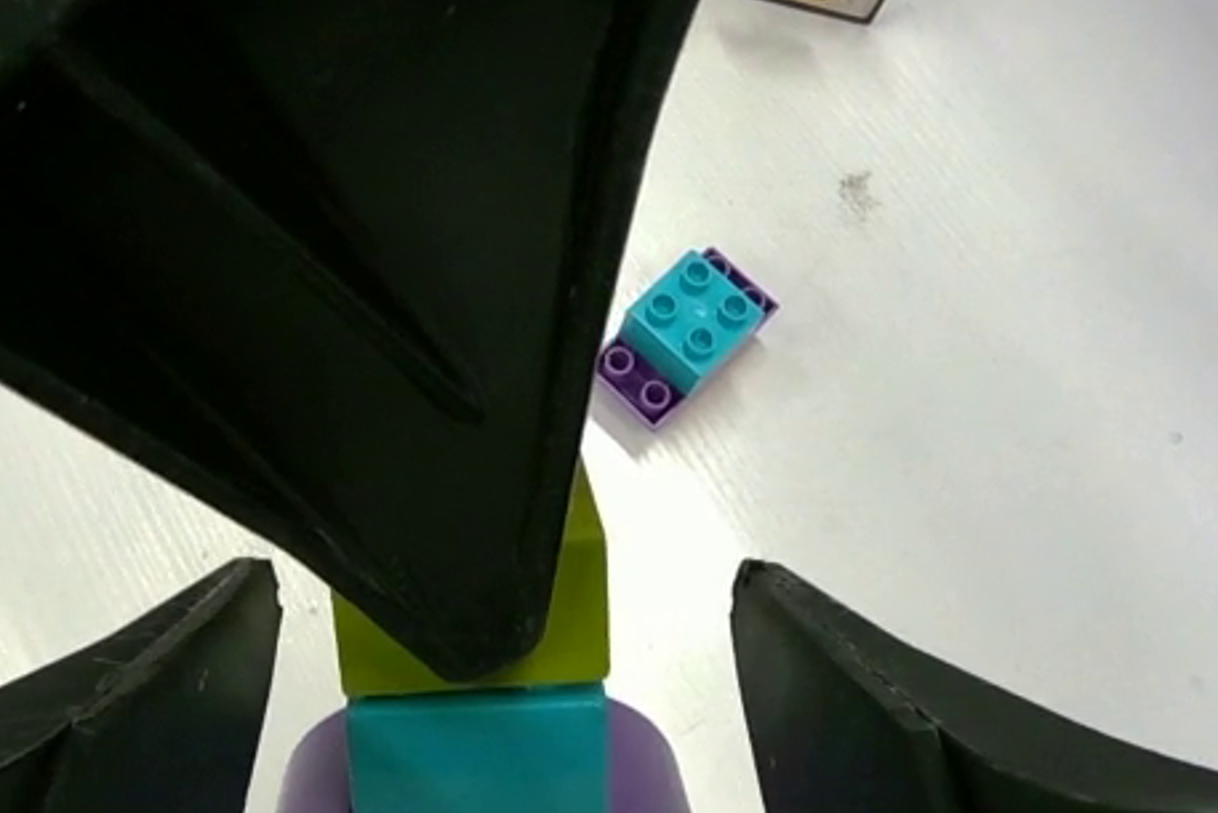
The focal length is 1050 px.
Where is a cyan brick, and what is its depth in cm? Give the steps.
Pixel: (494, 761)
Edge pixels: (349, 769), (607, 757)
Size in the image = sqrt((607 - 349)^2 + (769 - 757)^2) = 258 px
Actual size: about 3.1 cm
Depth = focal length * actual size / size in the image = 1050 * 3.1 / 258 = 12.6 cm
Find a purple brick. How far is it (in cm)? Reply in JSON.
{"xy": [635, 385], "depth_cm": 34.2}
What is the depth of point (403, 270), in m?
0.09
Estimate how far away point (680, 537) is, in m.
0.34
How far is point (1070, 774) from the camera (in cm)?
7.3
